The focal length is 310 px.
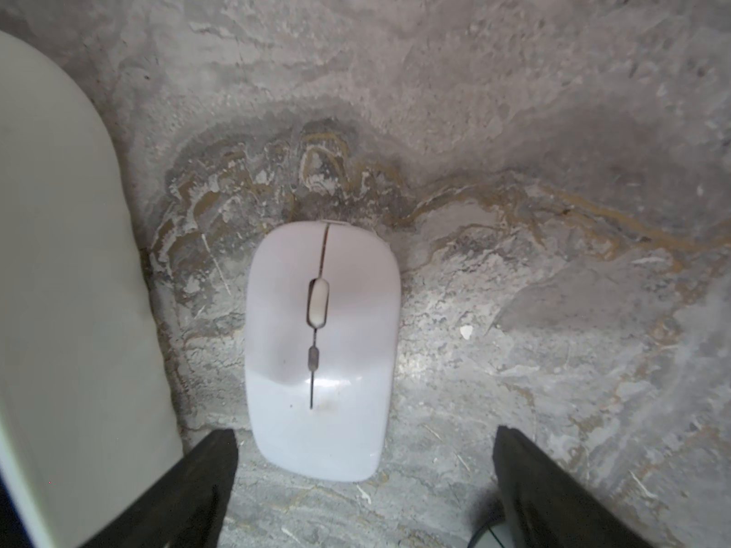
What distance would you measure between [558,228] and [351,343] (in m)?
0.08

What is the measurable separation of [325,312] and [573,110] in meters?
0.10

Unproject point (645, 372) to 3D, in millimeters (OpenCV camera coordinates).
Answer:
(111, 36, 121)

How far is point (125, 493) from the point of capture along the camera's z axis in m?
0.11

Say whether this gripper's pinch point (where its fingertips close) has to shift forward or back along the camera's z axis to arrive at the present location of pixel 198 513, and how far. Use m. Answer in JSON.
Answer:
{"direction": "back", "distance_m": 0.017}

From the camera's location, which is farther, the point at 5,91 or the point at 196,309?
the point at 196,309

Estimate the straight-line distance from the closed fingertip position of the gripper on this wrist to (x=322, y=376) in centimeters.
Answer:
2.7

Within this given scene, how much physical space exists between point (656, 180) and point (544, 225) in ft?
0.12

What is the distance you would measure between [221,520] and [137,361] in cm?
7.0

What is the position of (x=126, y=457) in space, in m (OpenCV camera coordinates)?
(-0.087, 0.063, 0.114)

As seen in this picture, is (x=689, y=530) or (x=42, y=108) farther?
(x=689, y=530)

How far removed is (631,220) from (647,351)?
0.05 metres

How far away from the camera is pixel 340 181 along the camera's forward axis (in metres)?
0.12

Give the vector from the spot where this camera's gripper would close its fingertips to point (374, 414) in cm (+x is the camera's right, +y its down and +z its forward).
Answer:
(0.2, -0.1, 1.9)

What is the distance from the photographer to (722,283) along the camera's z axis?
10.8 cm

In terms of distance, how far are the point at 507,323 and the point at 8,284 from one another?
0.502 ft

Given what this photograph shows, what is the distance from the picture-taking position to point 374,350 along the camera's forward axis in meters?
0.11

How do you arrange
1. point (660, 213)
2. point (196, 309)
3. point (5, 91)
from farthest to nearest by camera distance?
point (196, 309)
point (660, 213)
point (5, 91)

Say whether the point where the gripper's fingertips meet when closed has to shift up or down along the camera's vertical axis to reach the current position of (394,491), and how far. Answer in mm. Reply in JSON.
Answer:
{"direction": "down", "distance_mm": 52}

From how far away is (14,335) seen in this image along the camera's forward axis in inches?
3.01

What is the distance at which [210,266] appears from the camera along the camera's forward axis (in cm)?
13.2

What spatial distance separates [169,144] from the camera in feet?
0.39

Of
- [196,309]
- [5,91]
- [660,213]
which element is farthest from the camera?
[196,309]

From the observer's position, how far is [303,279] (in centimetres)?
10.5

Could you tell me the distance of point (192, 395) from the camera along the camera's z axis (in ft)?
0.51

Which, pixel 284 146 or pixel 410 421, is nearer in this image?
pixel 284 146

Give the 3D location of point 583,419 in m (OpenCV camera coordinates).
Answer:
(0.093, 0.058, 0.130)
